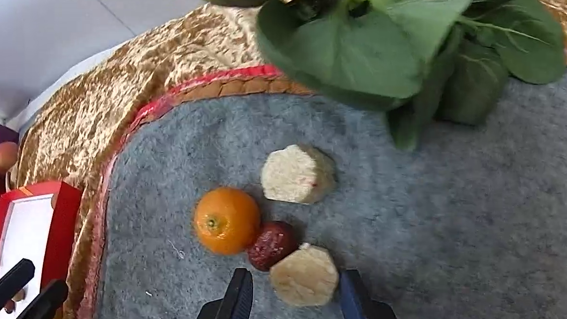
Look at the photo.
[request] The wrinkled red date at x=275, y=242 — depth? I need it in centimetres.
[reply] Measured from the camera, the wrinkled red date at x=275, y=242 is 13.7 centimetres away.
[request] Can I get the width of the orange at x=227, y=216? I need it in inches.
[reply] For the orange at x=227, y=216, the width is 1.3 inches.
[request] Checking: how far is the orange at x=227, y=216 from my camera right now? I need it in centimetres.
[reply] Measured from the camera, the orange at x=227, y=216 is 13.8 centimetres away.
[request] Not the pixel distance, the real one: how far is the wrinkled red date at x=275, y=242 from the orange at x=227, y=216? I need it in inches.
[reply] A straight line from the wrinkled red date at x=275, y=242 to the orange at x=227, y=216 would be 1.0 inches long.
